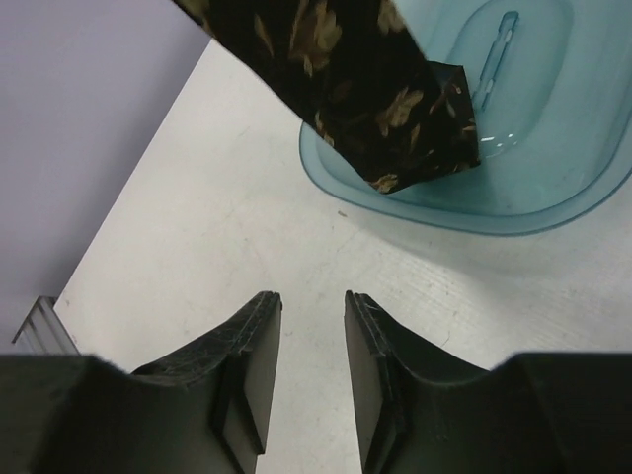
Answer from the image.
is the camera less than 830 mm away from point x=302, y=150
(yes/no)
Yes.

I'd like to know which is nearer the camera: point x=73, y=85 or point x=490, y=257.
point x=490, y=257

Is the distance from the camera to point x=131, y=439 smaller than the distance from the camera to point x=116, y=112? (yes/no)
Yes.

